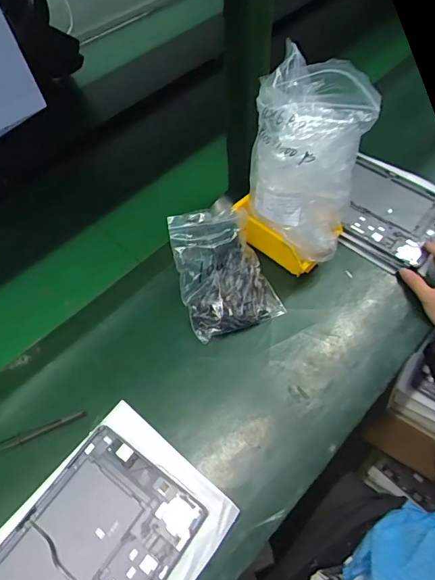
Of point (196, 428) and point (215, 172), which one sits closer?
point (196, 428)

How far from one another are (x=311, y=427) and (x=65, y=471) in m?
0.302

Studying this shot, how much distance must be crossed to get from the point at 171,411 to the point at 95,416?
9.8 centimetres

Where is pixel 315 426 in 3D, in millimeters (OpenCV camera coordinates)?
(122, 171, 516)

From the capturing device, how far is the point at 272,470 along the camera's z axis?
19.35 inches

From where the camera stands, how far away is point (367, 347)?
0.566 metres

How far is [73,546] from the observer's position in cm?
45.5

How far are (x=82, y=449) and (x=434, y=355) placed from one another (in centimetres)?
48.5

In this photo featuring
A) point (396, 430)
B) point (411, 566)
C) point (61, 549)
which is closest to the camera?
point (411, 566)

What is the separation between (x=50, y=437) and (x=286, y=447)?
0.966 ft

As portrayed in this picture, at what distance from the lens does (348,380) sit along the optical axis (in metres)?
0.546

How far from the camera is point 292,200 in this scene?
541 mm

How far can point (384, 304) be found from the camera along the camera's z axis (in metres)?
0.596

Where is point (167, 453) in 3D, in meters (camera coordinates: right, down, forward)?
(-0.061, 0.199, 0.502)

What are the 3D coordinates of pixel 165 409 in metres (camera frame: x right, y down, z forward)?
(-0.067, 0.155, 0.532)

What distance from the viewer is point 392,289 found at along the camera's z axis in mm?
613

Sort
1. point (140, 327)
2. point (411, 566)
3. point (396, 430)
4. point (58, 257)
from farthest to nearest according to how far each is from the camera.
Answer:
point (396, 430)
point (58, 257)
point (140, 327)
point (411, 566)

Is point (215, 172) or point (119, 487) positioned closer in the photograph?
point (119, 487)

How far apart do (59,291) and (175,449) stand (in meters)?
0.318

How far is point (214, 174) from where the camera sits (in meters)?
0.725

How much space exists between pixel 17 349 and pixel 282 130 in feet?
1.608

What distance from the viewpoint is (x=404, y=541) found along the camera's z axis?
32.9cm
